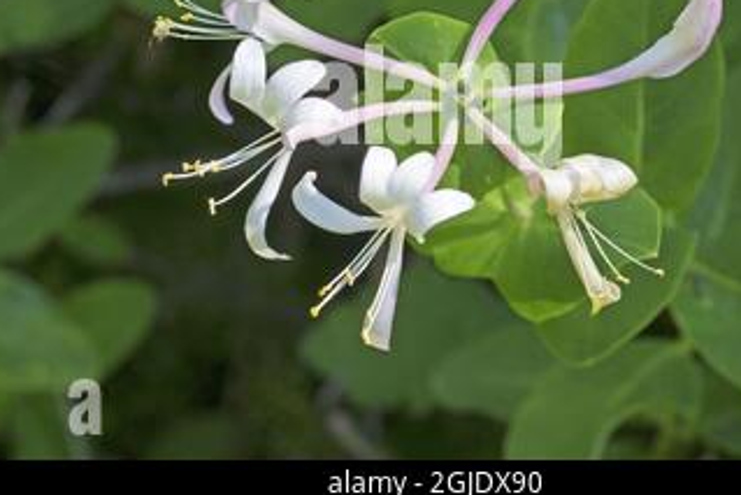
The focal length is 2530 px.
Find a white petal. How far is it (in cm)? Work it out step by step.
Position in the image: (384, 298)
Edge pixels: (375, 347), (400, 231)
Size in pixels = √((400 − 375)² + (347 − 231)²) = 119 px
Real size ≈ 1.8 cm
Depth = focal length × real size ÷ size in pixels = 2530 × 1.8 ÷ 119 = 38.3 cm
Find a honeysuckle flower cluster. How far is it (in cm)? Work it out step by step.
Position in the image: (423, 170)
Edge pixels: (154, 36), (702, 54)
Size in pixels = √((702 − 154)² + (54 − 36)²) = 548 px
Real size ≈ 8.6 cm
Depth = focal length × real size ÷ size in pixels = 2530 × 8.6 ÷ 548 = 39.7 cm
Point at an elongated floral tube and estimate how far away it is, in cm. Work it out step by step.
Position in the image: (649, 59)
Edge pixels: (493, 96), (721, 17)
Size in pixels = √((721 − 493)² + (96 − 17)²) = 241 px
Real size ≈ 3.8 cm
Depth = focal length × real size ÷ size in pixels = 2530 × 3.8 ÷ 241 = 39.9 cm
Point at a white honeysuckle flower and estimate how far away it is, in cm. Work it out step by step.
Position in the image: (279, 117)
Edge pixels: (252, 249), (284, 66)
Size in pixels = √((284 − 252)² + (249 − 66)²) = 186 px
Real size ≈ 2.9 cm
Depth = focal length × real size ÷ size in pixels = 2530 × 2.9 ÷ 186 = 39.4 cm
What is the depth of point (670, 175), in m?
0.454
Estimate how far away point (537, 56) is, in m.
0.461
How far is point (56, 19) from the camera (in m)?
0.583
